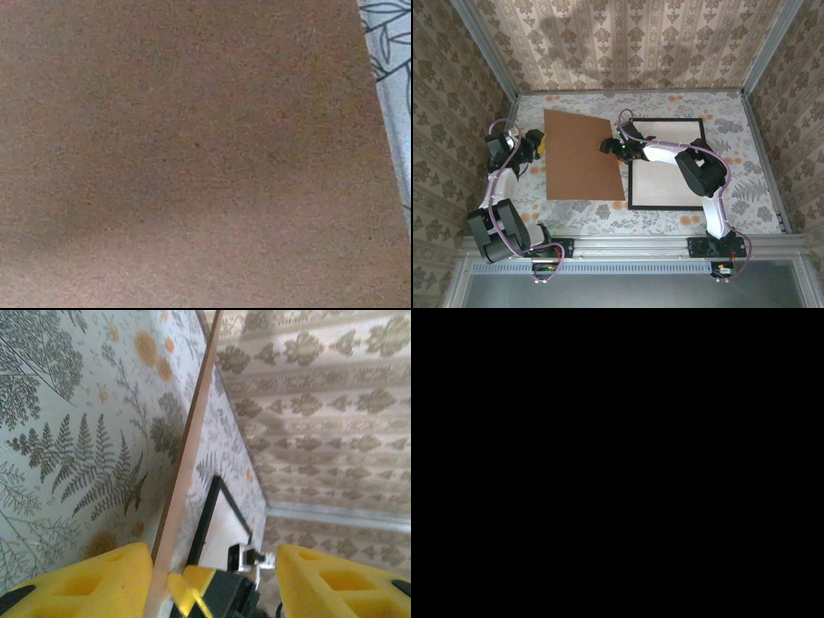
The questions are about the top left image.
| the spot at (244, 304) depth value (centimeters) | 11.0 |
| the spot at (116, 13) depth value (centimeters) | 10.6 |
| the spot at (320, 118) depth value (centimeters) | 9.7 |
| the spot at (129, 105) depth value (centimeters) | 10.8 |
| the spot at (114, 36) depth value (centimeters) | 10.7 |
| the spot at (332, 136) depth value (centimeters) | 9.7 |
